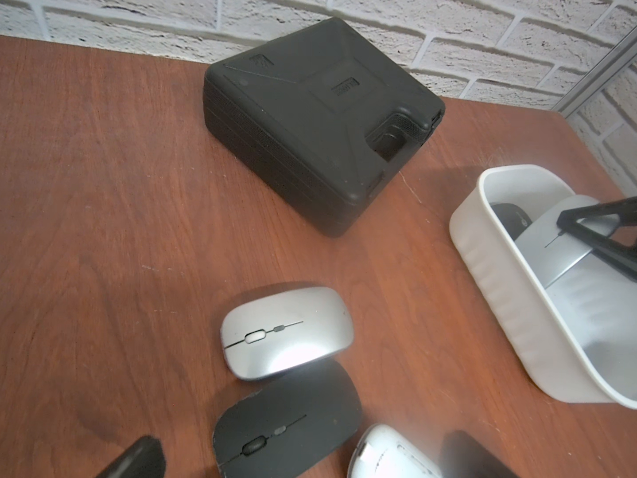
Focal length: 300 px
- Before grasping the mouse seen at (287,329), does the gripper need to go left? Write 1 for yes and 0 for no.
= 1
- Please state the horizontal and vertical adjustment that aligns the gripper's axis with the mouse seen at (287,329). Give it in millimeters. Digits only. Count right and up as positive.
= -15, -52
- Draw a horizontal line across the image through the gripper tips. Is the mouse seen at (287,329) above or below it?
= above
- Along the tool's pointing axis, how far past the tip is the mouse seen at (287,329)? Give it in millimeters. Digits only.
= 124
